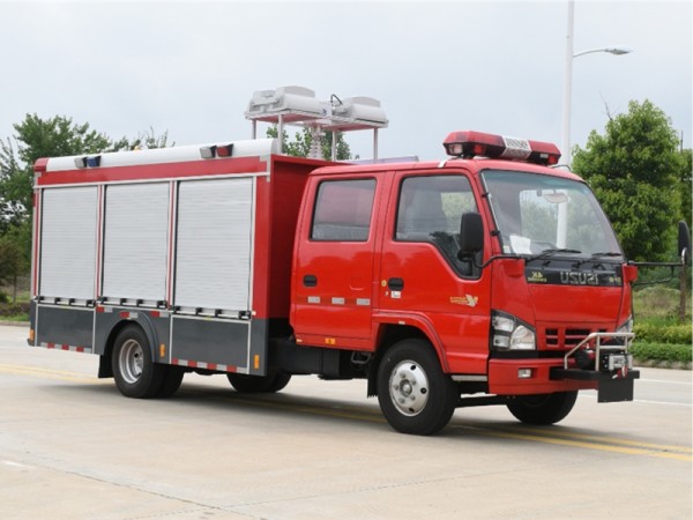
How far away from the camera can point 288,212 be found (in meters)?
12.8

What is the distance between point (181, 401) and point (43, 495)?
6.30m

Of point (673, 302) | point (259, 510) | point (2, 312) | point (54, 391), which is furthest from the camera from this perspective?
point (2, 312)

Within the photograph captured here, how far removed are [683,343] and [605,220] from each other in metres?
14.0

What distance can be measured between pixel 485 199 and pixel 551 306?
3.79 ft

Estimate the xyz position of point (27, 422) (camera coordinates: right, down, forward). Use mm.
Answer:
(-3177, 1614, 11812)

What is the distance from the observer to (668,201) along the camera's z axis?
2811 cm

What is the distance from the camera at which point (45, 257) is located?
1589 cm

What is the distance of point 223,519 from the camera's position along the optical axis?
24.2 feet

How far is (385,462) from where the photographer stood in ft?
31.8

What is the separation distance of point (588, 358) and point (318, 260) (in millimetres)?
2928

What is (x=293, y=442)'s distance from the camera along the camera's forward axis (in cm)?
1085

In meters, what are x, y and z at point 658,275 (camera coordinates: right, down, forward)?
(10.79, 0.54, 41.03)

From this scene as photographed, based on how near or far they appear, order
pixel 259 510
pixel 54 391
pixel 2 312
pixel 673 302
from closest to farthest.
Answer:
pixel 259 510, pixel 54 391, pixel 673 302, pixel 2 312

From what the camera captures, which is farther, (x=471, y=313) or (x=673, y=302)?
(x=673, y=302)

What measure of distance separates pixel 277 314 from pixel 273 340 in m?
0.28

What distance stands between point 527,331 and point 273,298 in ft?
10.3

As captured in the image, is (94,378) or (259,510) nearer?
(259,510)

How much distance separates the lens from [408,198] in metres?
11.5

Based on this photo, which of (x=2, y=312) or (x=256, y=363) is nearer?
(x=256, y=363)

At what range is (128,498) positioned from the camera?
800 centimetres

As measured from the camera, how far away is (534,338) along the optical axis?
424 inches

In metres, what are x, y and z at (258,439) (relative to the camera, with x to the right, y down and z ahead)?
(-0.82, 1.66, 10.98)
